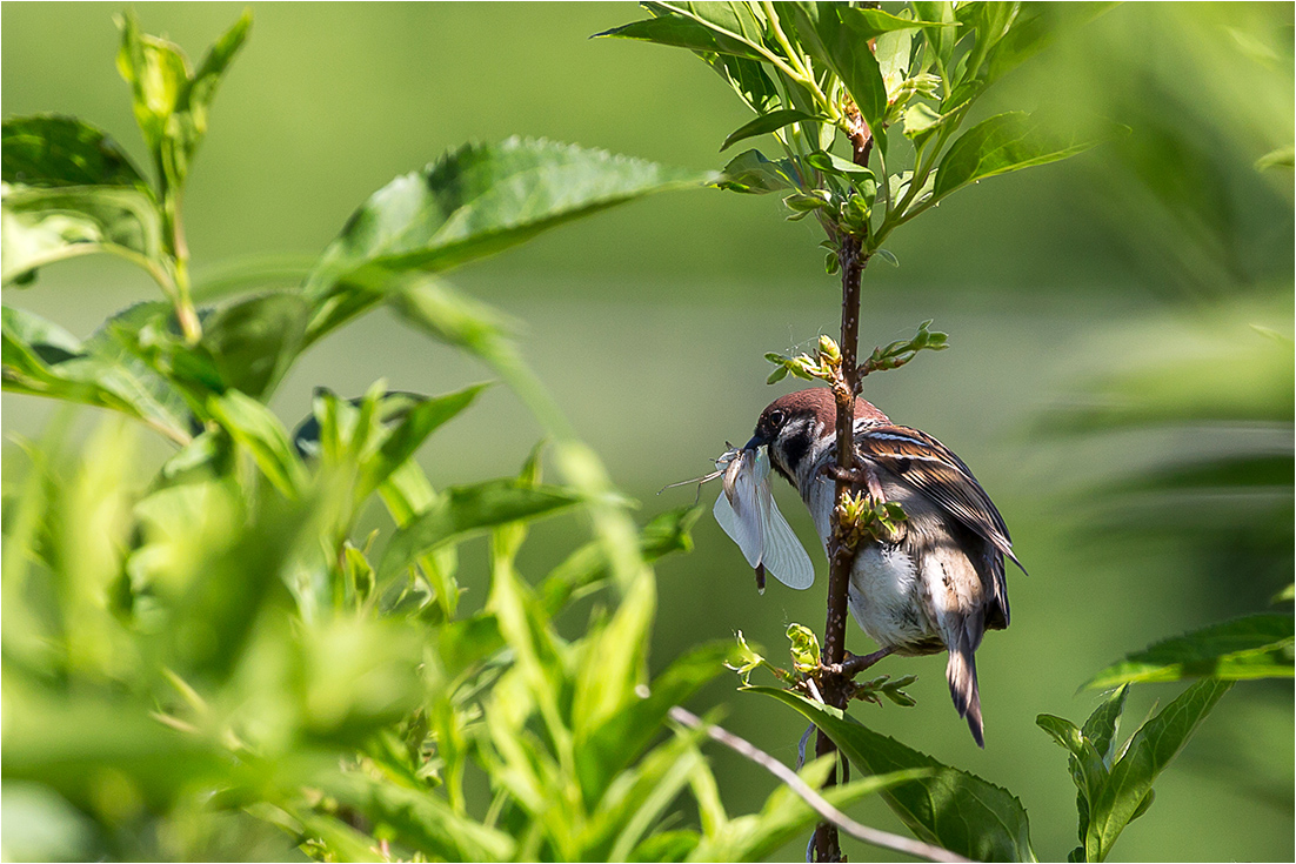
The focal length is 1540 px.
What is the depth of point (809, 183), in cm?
40.9
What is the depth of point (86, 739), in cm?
26.2
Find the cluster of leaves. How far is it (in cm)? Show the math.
Position in the image: (866, 368)
Opposite edges: (766, 379), (948, 341)
Size in the image = √((948 − 766)² + (379 − 341)²) = 186 px
Physical size ≈ 5.1 cm
Distance from the camera = focal length × physical size / size in the image = 1540 × 5.1 / 186 = 42.2 cm
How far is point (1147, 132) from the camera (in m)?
0.352
